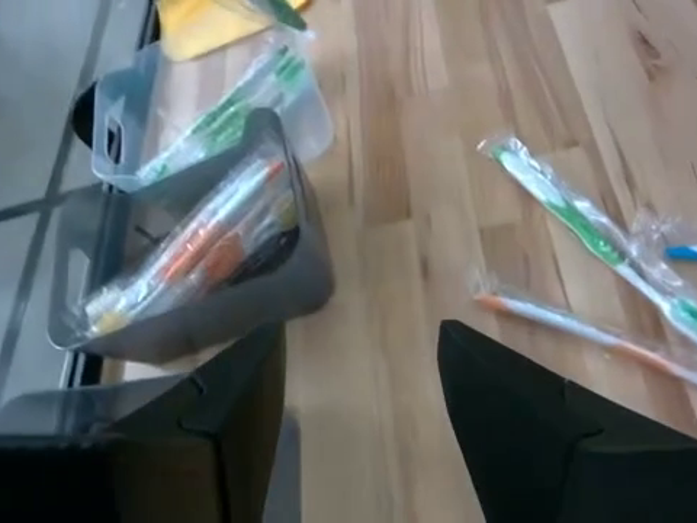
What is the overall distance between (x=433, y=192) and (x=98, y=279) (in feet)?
0.91

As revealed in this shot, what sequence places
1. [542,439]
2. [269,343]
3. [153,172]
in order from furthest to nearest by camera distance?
[153,172] → [269,343] → [542,439]

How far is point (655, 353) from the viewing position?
0.27m

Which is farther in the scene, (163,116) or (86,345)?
(163,116)

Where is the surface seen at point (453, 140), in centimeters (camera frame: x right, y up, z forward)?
(8.2, 9.5, 37.5)

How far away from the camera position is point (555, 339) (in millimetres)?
290

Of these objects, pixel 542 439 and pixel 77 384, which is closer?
pixel 542 439

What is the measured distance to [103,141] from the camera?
40.0 cm

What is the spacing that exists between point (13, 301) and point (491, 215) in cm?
201.7

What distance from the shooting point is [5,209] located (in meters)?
2.07

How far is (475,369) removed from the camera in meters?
0.09

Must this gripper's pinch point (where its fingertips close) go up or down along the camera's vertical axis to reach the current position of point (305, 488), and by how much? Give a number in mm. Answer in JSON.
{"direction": "down", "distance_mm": 125}

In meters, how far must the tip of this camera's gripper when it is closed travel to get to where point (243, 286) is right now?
0.19

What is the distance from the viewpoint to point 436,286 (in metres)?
0.33

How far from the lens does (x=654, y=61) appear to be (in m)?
0.35

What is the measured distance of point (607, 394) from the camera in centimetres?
26.8

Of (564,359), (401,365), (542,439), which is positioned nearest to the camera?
(542,439)

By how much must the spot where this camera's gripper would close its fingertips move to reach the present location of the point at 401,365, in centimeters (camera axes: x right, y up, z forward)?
(3.0, -4.9, 20.3)

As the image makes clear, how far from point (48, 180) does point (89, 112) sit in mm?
1911

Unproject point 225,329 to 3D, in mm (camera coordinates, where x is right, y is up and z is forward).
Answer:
(-90, -50, 341)

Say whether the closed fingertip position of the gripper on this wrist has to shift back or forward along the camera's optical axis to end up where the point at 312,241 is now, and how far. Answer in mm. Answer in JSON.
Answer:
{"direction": "forward", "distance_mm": 197}

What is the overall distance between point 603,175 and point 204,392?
330mm

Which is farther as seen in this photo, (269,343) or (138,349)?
(138,349)

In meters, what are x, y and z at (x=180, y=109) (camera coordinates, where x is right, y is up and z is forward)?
(-0.182, 0.164, 0.501)

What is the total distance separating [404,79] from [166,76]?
290 millimetres

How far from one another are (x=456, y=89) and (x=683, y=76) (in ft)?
0.51

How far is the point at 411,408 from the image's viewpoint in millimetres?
298
